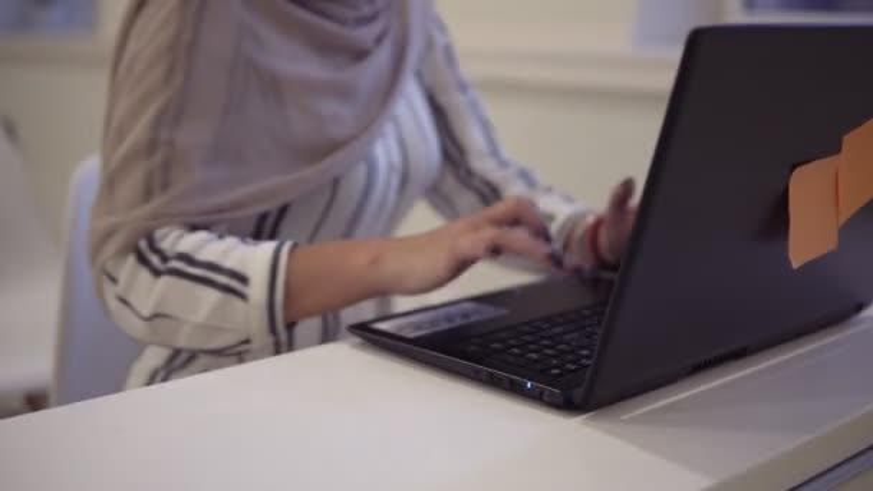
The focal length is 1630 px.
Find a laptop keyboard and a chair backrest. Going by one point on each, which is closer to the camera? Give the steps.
Laptop keyboard: pixel (543, 343), depth ≈ 142.3 cm
Chair backrest: pixel (83, 312), depth ≈ 196.7 cm
Compare the depths: 142.3 < 196.7
Closer to the camera: laptop keyboard
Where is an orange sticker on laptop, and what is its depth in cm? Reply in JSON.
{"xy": [813, 210], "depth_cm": 131.0}
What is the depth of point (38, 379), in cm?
230.1
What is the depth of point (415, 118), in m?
1.916
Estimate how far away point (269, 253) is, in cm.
155.1
